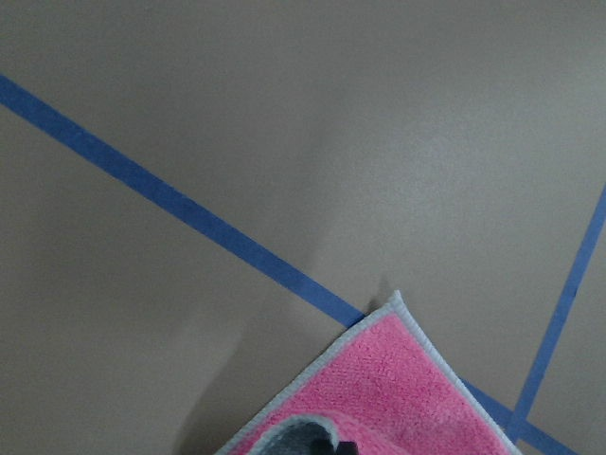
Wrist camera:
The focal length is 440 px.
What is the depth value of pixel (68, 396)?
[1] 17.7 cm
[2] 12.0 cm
[1]

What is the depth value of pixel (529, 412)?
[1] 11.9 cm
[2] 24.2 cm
[2]

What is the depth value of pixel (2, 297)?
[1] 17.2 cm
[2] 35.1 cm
[1]

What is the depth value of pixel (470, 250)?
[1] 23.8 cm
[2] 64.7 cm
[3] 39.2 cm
[1]

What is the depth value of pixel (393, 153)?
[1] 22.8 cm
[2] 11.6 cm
[1]

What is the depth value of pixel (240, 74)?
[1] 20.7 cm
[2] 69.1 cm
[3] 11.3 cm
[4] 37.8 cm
[1]

